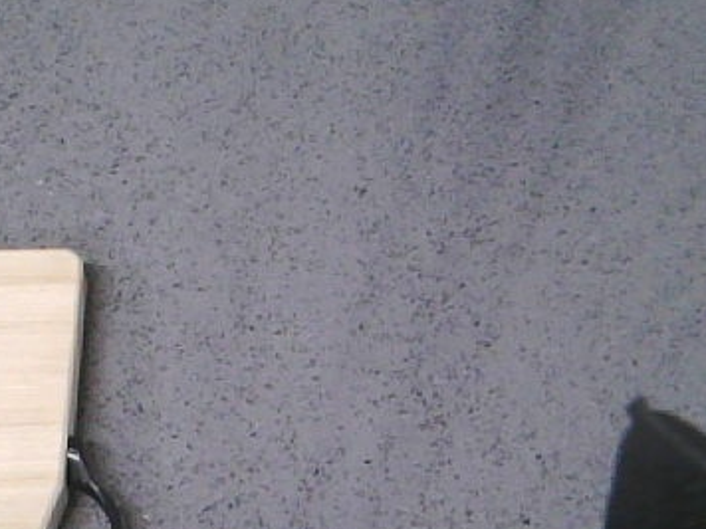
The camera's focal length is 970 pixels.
Query: Can you tell how far the spot at pixel column 213, row 498 is from the camera?
1. 14.0 inches 2. 9.2 inches 3. 21.2 inches
Result: 1
Query: Can you tell how far the spot at pixel column 615, row 272 is from the camera?
1. 17.0 inches 2. 47.0 inches 3. 28.3 inches
Result: 1
Query: Can you tell how far the spot at pixel column 26, row 292 is from the camera?
1. 9.8 inches 2. 14.8 inches 3. 22.2 inches 4. 6.5 inches
Result: 2
Query: Can you tell how far the spot at pixel column 500, row 165 is from the camera?
1. 8.7 inches 2. 18.1 inches 3. 4.2 inches 4. 2.0 inches
Result: 2
Query: Can you tell how far the spot at pixel column 346, row 306 is from the camera?
1. 16.1 inches 2. 8.1 inches
Result: 1
Query: Can you tell how far the spot at pixel column 117, row 8 is from the camera?
1. 19.6 inches 2. 9.4 inches 3. 13.6 inches
Result: 1
Query: depth of the spot at pixel column 104, row 82
1. 10.6 inches 2. 18.4 inches
Result: 2
Query: How far is the spot at pixel column 117, row 8 to the spot at pixel column 26, row 292?
1. 7.5 inches 2. 4.4 inches
Result: 1
